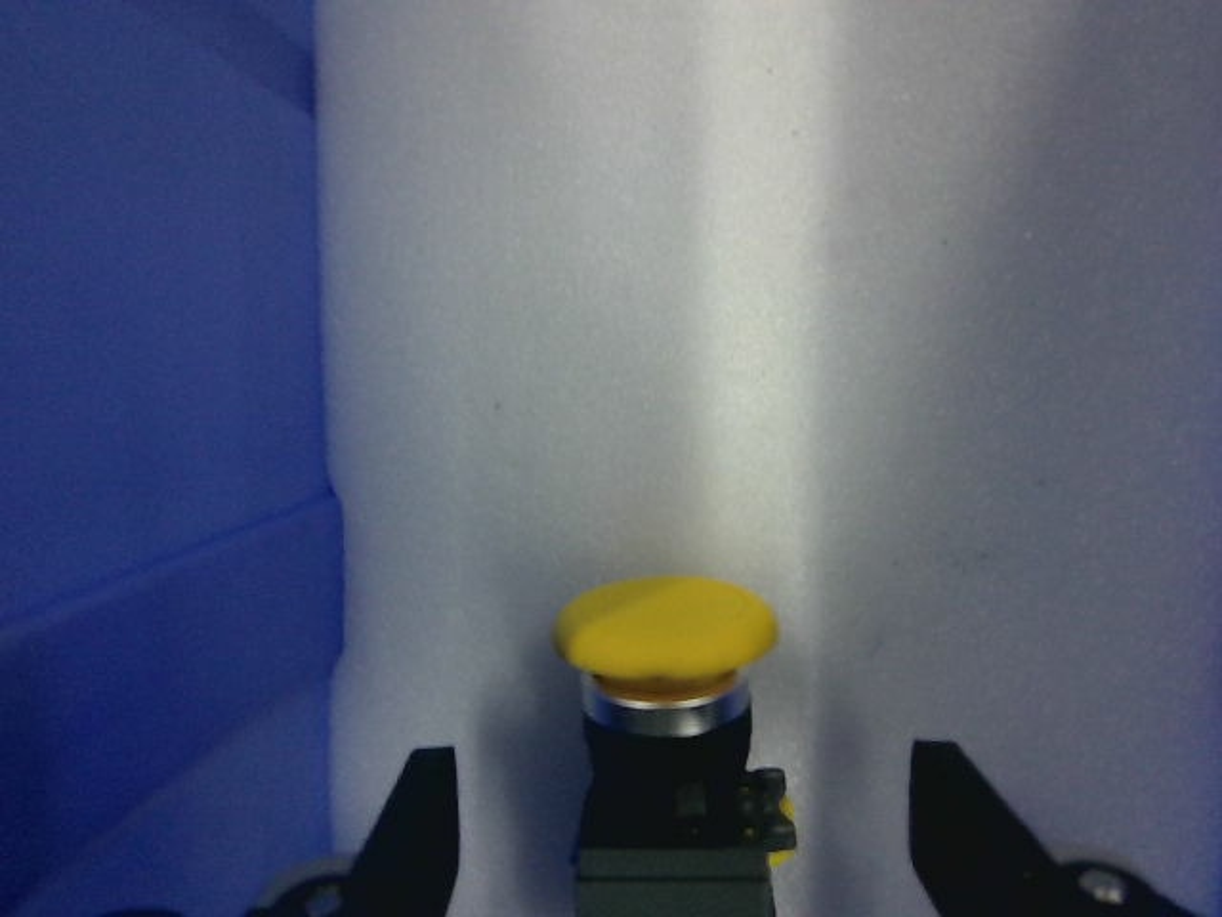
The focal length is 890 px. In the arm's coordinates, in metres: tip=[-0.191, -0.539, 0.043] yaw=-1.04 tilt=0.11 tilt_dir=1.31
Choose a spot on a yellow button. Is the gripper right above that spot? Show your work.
Yellow button: pixel (663, 629)
Spot straight below the gripper: (680, 778)
Error right in the image ≈ -0.002 m
Error up in the image ≈ 0.029 m
Image right, in the arm's axes = (cos(yaw), sin(yaw)) = (cos(-1.04), sin(-1.04)) = (0.506, -0.862)
Image up, in the arm's axes = (-sin(yaw), cos(yaw)) = (0.862, 0.506)
Move = error right × image right + error up × image up = -0.002 × (0.506, -0.862) + 0.029 × (0.862, 0.506) = (0.024, 0.016) m
New position = tip + move = (-0.191, -0.539) + (0.024, 0.016) = (-0.167, -0.523) m
Distance to move = √(0.024² + 0.016²) = 0.029 m
Lined up (within 0.02 m)? 0.029 ≥ 0.02, so no
